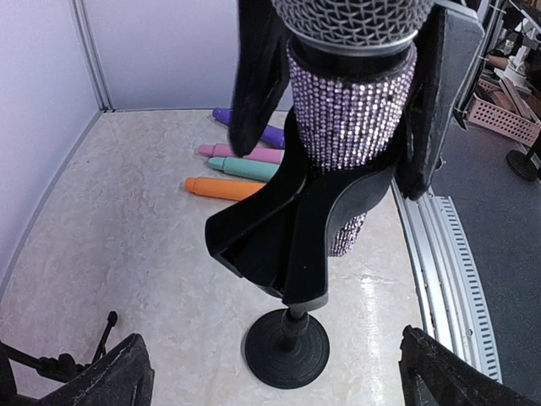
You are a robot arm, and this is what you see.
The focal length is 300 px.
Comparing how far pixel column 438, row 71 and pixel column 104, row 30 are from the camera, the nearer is pixel column 438, row 71.
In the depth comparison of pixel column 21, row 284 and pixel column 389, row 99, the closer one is pixel column 389, row 99.
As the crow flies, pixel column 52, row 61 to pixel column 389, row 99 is 0.73 m.
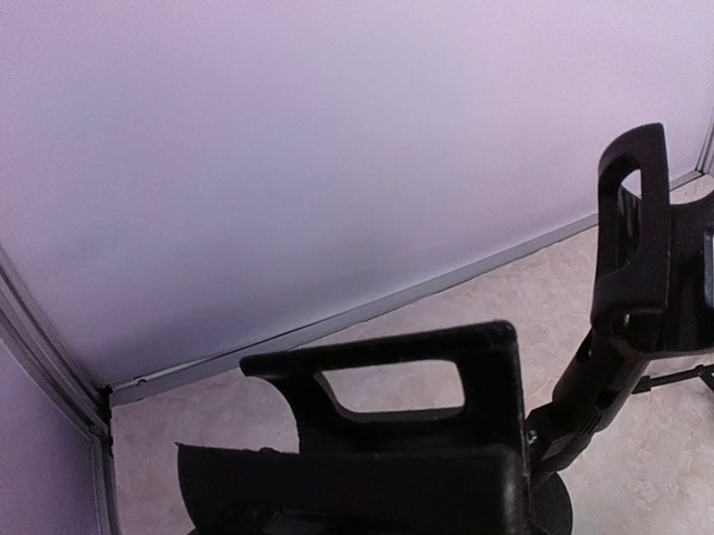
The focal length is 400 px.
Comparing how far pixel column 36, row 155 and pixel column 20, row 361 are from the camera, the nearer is pixel column 36, row 155.
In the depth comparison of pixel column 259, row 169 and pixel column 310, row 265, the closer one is pixel column 259, row 169.
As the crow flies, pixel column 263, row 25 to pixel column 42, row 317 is 0.28 m.
